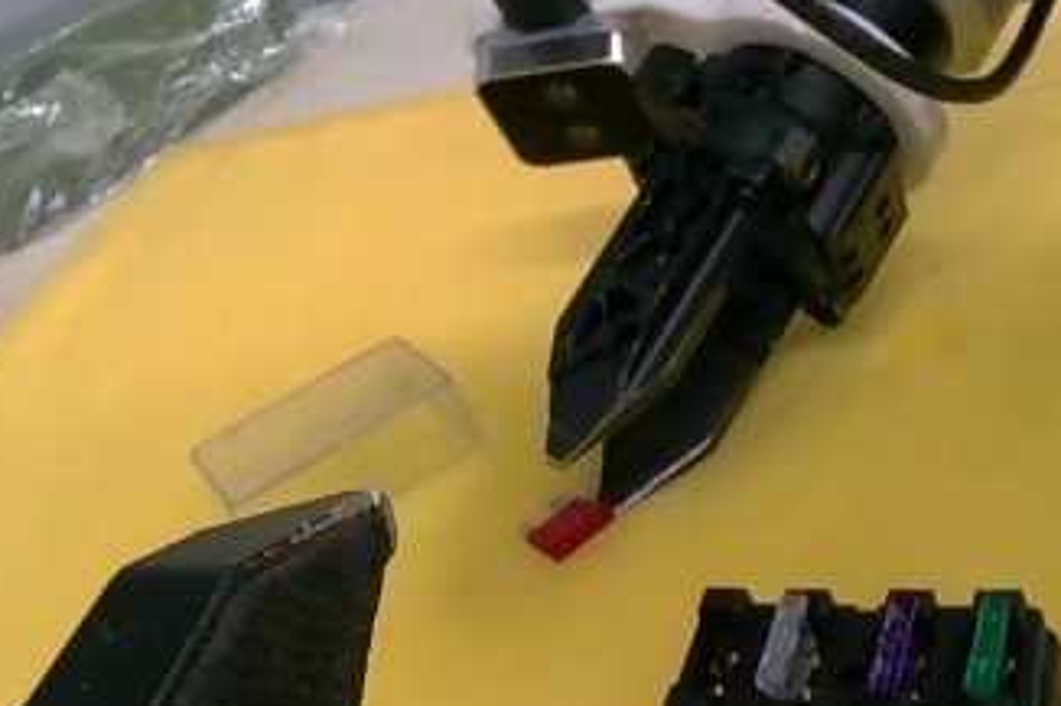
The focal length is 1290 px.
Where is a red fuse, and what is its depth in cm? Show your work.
Location: (580, 518)
Opposite edges: (539, 550), (604, 501)
Span in pixels = √((604 - 539)² + (550 - 501)²) = 81 px
Actual span ≈ 1.9 cm
Distance from the camera = focal length · actual span / span in pixels = 1290 · 1.9 / 81 = 30.3 cm
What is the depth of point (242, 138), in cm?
59.9
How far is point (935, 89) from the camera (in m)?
0.303
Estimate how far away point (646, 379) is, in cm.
28.9
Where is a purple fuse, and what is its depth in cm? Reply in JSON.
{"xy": [896, 658], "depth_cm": 20.1}
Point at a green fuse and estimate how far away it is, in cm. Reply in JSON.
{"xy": [991, 610], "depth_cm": 20.3}
